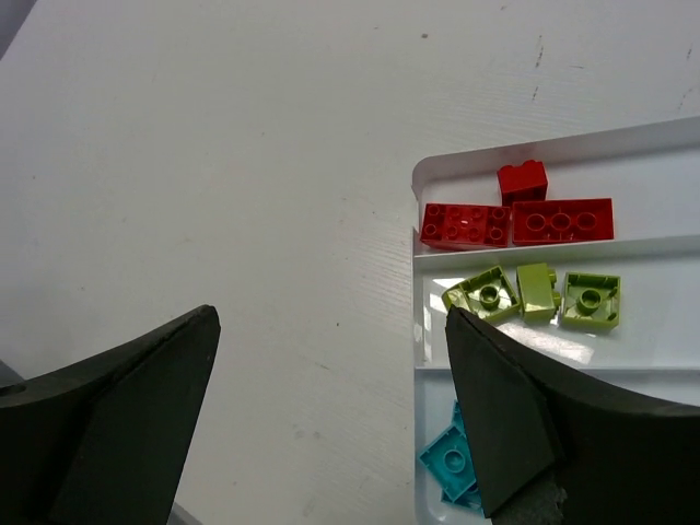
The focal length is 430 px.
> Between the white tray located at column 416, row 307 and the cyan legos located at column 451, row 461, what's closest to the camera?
cyan legos
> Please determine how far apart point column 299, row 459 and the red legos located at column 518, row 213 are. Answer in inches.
9.8
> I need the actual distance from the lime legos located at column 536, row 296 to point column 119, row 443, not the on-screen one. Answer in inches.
10.0
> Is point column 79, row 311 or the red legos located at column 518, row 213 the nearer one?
red legos located at column 518, row 213
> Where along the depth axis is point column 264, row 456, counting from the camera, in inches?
13.5
